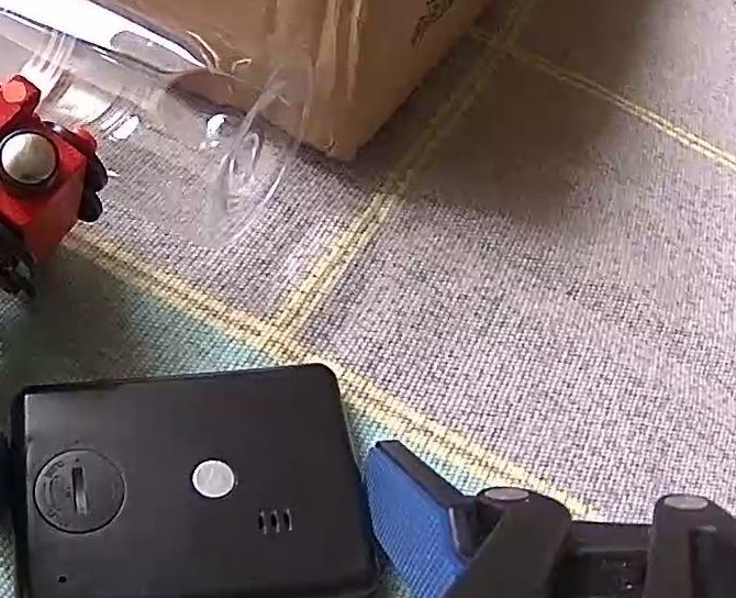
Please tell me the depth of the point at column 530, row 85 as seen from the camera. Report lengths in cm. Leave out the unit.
26.5

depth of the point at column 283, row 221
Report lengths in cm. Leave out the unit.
20.6

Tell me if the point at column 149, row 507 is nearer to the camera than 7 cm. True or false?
False

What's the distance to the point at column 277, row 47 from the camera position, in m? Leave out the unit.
0.192

